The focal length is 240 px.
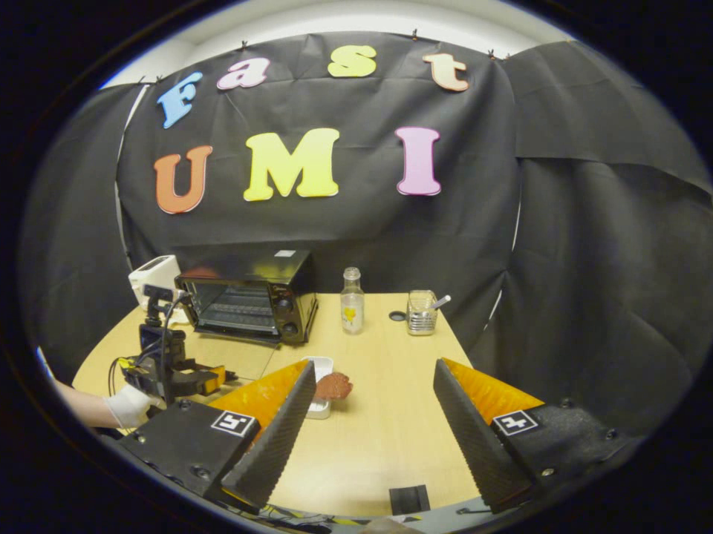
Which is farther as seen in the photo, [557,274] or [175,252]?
[175,252]

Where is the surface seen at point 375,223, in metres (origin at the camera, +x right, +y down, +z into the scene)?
(0.064, -0.168, 0.797)

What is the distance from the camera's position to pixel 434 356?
470mm

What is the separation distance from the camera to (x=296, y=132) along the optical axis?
694mm

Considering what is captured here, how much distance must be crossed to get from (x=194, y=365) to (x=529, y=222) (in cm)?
105.1

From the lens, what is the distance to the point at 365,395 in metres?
0.37

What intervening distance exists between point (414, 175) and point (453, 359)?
25.50 inches

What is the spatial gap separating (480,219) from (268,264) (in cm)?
72.7

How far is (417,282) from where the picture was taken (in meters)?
0.86

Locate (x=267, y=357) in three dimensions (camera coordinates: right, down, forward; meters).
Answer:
(-0.204, 0.227, 0.473)

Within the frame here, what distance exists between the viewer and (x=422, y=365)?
1.459 ft

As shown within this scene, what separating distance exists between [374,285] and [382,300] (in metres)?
0.14

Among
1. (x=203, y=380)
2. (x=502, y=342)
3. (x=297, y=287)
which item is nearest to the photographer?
(x=203, y=380)

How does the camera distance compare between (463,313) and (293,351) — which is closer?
(293,351)

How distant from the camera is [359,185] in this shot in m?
0.76

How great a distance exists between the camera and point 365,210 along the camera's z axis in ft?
2.57

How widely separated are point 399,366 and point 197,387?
38.4 cm

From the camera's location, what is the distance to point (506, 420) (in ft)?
0.19

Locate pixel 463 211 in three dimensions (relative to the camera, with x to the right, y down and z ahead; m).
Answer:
(0.376, -0.230, 0.767)

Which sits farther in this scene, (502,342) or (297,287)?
(502,342)

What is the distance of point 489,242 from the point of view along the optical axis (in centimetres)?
79.8

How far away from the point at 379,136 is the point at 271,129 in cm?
38.9

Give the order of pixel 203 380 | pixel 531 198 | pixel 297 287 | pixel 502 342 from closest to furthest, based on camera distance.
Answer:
1. pixel 203 380
2. pixel 297 287
3. pixel 531 198
4. pixel 502 342
